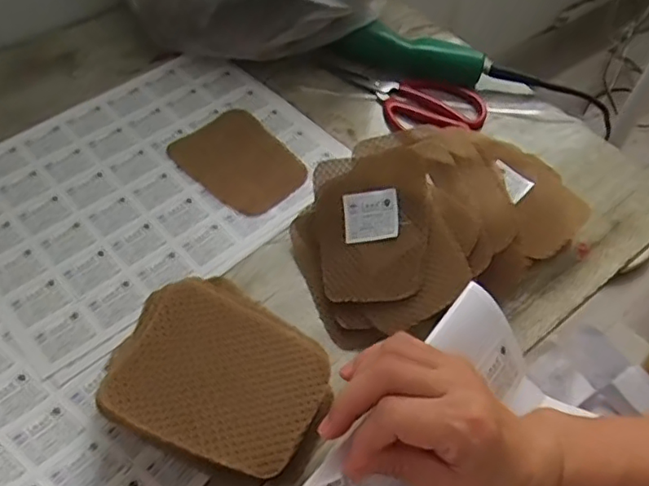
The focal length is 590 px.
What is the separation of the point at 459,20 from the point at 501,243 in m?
1.397

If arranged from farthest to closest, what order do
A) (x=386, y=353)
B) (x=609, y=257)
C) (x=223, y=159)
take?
(x=223, y=159) > (x=609, y=257) > (x=386, y=353)

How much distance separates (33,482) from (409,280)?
0.290 meters

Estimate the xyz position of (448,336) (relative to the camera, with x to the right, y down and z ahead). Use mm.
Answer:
(84, 63, 396)

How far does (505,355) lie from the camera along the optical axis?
1.313ft

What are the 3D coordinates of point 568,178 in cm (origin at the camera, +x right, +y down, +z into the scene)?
(24.0, -6.3, 57.7)

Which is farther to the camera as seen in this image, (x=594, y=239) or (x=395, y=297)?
(x=594, y=239)

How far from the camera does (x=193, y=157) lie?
22.71 inches

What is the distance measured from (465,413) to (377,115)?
40.2 centimetres

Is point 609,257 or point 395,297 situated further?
point 609,257

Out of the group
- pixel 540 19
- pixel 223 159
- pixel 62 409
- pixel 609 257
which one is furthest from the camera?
pixel 540 19

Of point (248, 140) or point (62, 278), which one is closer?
point (62, 278)

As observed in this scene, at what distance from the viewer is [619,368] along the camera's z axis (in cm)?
99.9

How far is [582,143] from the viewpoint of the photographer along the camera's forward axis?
1.986 ft

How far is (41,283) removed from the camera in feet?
1.601

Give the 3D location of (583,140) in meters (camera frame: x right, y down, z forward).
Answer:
(0.270, -0.107, 0.611)

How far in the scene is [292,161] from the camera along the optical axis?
58.3 centimetres

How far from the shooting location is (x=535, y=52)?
5.685 feet

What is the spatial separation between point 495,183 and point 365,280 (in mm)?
147

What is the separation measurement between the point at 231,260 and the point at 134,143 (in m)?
0.176

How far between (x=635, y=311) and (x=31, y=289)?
1.085m

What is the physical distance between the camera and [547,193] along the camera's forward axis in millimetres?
549

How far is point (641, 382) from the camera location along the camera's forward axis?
924 millimetres
